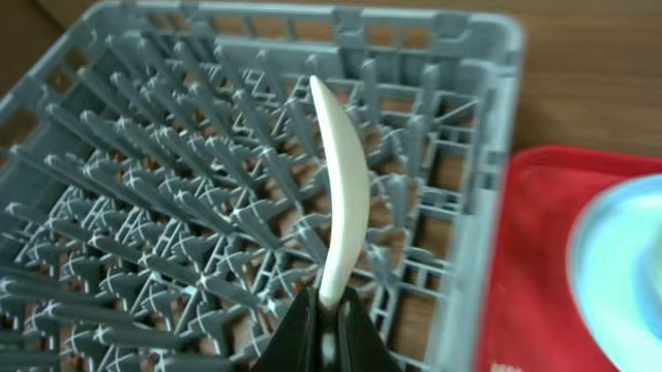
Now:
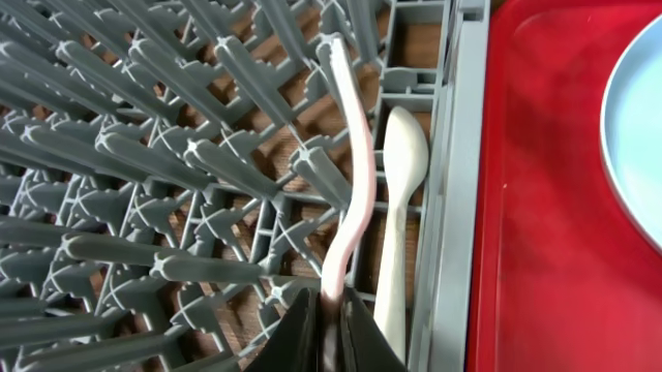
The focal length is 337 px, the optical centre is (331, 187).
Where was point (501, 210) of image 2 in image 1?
[498, 308]
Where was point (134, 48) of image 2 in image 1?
[263, 153]
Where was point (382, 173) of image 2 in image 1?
[412, 262]
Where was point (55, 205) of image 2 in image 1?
[148, 241]
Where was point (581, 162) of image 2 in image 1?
[559, 282]
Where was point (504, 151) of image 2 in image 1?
[503, 263]
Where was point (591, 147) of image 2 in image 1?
[567, 272]
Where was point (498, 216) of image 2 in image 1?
[495, 312]
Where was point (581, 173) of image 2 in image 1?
[559, 290]
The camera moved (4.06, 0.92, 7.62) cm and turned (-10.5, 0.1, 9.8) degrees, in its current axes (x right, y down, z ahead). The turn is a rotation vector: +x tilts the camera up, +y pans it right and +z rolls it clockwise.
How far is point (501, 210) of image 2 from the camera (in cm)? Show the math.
Match in image 1: (498, 308)
Lens distortion: small
With the camera's turn undone = (498, 308) rotated by (10.5, -0.1, -9.8) degrees = (503, 214)
Parallax in y = 214 − 210 = 4 px, too small to triangulate
Depth by eye ≈ 19.2 cm
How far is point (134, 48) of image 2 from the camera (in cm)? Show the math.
Match in image 1: (263, 153)
Lens distortion: small
With the camera's turn undone = (263, 153) rotated by (10.5, -0.1, -9.8) degrees = (250, 102)
Parallax in x = 250 − 134 = 116 px
Pixels from centre = 250 − 331 = -81 px
Depth = (focal length × move right − pixels from centre × move ahead) ÷ parallax = (337 × 4.06 − (-81) × 7.62) ÷ 116 = (1368.22 − (-617.22)) ÷ 116 = 1985.44 ÷ 116 = 17.1 cm
